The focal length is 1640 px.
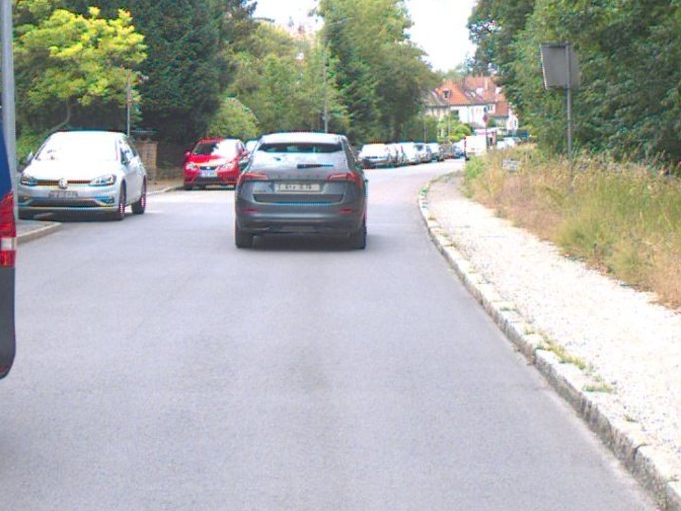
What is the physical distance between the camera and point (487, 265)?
17612mm

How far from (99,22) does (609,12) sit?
27.6 m

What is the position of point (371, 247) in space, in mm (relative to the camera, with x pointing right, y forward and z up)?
(415, 22066, 108)

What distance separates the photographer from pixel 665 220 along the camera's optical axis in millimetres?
16941

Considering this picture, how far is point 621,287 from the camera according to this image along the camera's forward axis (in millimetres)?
14935

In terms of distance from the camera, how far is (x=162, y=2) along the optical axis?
164ft

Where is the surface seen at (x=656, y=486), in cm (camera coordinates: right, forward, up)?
(138, 727, -95)

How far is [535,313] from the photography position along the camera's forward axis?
42.5ft

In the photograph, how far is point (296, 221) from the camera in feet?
67.1

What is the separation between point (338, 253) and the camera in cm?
2060

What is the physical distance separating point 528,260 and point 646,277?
11.1 feet

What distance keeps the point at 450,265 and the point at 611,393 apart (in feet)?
33.0

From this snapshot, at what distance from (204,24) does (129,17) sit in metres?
5.42

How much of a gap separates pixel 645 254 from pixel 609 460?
8.36 meters

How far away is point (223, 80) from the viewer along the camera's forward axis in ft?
194

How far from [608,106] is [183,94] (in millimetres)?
17256

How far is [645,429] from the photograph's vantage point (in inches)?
311

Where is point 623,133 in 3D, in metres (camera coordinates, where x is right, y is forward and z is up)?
(5.87, 33.91, 2.41)
